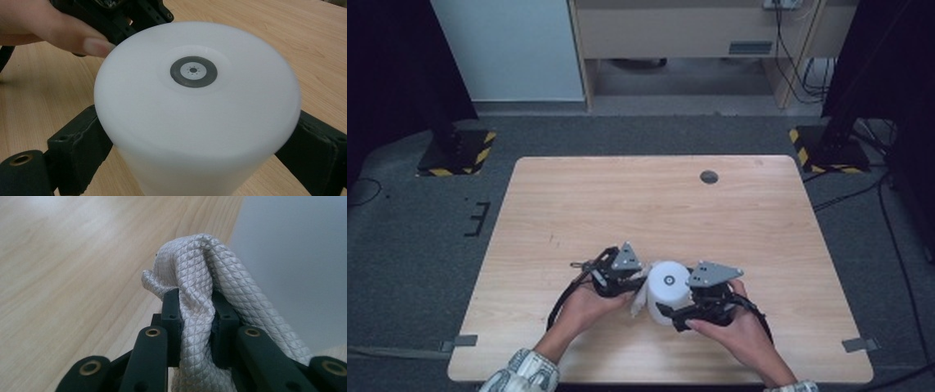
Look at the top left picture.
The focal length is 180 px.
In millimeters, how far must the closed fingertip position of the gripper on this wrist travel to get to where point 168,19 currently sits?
92

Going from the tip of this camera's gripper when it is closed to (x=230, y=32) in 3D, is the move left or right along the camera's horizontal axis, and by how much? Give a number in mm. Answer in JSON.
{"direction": "right", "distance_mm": 18}

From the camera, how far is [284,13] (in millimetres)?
349

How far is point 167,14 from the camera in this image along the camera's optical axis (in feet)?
0.53

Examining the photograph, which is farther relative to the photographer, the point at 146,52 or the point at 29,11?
the point at 29,11

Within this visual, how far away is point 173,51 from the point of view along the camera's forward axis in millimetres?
76

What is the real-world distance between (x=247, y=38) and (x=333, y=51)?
0.29 m

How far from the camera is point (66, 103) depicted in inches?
8.76

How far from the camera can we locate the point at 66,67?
10.50 inches

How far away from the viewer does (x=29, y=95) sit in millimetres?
232

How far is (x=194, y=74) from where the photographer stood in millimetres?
67

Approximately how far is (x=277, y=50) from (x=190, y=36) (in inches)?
9.95

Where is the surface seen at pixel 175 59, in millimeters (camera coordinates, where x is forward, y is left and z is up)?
(73, -1, 16)

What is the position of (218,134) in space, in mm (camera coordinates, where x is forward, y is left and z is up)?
(51, -13, -11)

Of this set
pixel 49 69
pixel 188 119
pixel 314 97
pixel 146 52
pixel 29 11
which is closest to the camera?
pixel 188 119

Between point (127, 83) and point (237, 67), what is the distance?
0.137 ft

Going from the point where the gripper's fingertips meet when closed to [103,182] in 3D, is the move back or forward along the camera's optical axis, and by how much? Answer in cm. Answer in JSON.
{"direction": "forward", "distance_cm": 4.8}

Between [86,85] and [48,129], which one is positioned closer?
[48,129]

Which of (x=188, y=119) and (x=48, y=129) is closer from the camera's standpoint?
(x=188, y=119)

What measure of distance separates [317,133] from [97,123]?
3.27 inches

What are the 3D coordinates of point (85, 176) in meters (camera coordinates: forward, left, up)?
(0.067, 0.033, -0.030)

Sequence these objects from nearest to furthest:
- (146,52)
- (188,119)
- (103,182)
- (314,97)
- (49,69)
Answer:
(188,119) < (146,52) < (103,182) < (314,97) < (49,69)

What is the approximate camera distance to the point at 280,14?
0.35 m

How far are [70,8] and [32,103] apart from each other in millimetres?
168

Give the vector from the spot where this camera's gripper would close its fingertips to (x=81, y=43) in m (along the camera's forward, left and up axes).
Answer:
(0.007, 0.071, 0.043)

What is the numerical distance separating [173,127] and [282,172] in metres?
0.16

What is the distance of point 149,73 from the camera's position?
2.66 inches
